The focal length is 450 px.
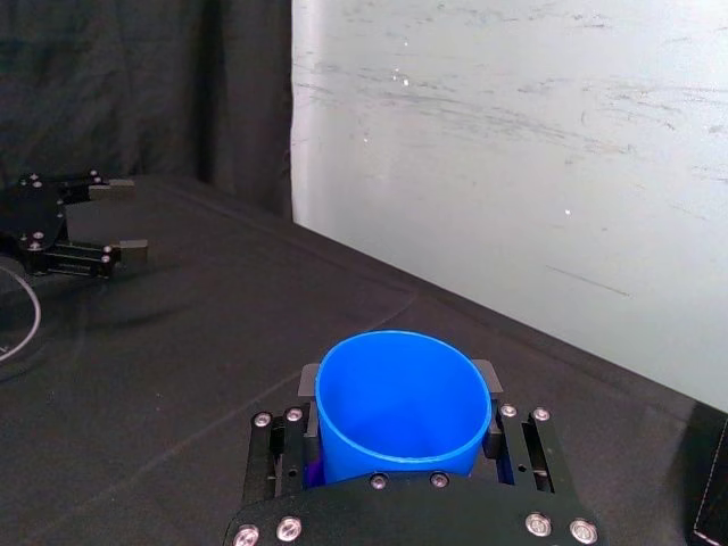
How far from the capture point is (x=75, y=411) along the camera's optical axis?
301 millimetres

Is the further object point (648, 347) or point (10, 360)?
point (648, 347)

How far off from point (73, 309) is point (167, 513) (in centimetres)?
25.2

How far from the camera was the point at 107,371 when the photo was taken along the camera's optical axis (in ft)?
1.110

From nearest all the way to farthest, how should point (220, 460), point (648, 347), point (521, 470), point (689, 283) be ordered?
1. point (521, 470)
2. point (220, 460)
3. point (689, 283)
4. point (648, 347)

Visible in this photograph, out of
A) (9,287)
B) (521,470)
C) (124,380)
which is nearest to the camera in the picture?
(521,470)

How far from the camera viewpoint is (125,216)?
61.8 centimetres

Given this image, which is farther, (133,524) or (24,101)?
(24,101)

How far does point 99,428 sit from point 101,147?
23.37 inches

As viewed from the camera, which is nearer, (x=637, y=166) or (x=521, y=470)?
(x=521, y=470)

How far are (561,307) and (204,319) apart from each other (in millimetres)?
524

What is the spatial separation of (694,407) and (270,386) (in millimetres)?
330

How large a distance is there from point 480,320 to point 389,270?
0.428ft

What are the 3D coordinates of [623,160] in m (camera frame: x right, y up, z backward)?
(0.326, 0.152, -0.567)

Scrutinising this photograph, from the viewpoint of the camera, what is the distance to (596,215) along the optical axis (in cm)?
61.0

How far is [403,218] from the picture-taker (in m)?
0.852

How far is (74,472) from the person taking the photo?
260 millimetres

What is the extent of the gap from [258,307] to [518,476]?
0.334m

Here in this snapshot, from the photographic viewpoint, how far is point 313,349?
15.03 inches

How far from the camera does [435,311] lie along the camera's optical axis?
1.478 feet

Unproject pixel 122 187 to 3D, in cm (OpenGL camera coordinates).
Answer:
(-20.6, 7.8, -37.2)

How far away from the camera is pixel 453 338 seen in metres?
0.411

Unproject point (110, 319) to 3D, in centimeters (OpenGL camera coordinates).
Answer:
(-23.1, -3.5, -39.9)
